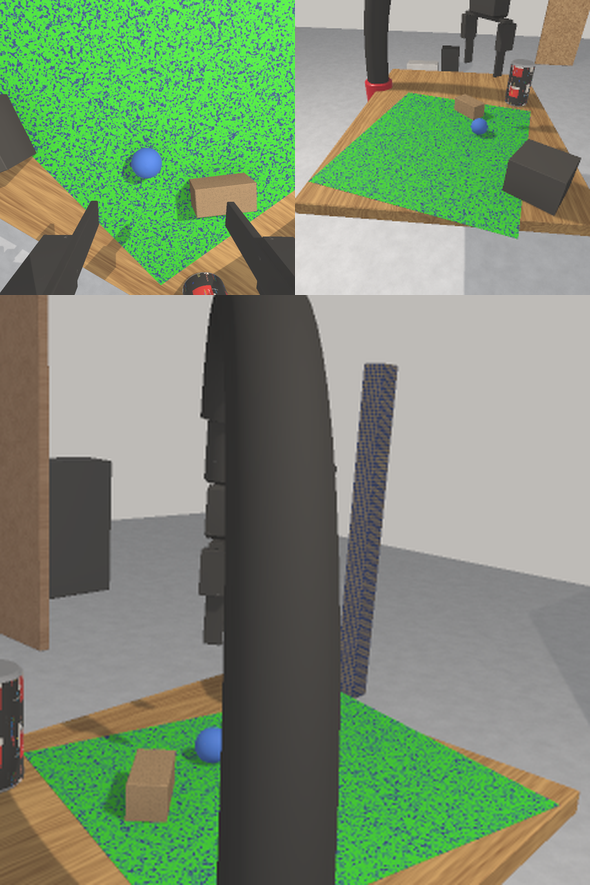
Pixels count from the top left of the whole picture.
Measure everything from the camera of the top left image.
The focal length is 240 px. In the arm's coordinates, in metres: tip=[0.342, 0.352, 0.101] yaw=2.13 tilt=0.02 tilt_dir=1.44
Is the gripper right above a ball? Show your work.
Ball: at (146, 162)
Going straight down, the gripper lands at: (155, 164)
Gap right in the image ≈ -0.010 m
Gap up in the image ≈ 0.003 m
Image right, in the arm's axes = (cos(yaw), sin(yaw)) = (cos(2.13), sin(2.13)) = (-0.531, 0.848)
Image up, in the arm's axes = (-sin(yaw), cos(yaw)) = (-0.848, -0.531)
Move = gap right · image right + gap up · image up = -0.010 · (-0.531, 0.848) + 0.003 · (-0.848, -0.531) = (0.003, -0.010) m
Goal = tip + move = (0.342, 0.352) + (0.003, -0.010) = (0.345, 0.342) m
Length of the move = √(0.003² + (-0.010)²) = 0.010 m
Lined up (within 0.02 m)? 0.010 < 0.02, so yes
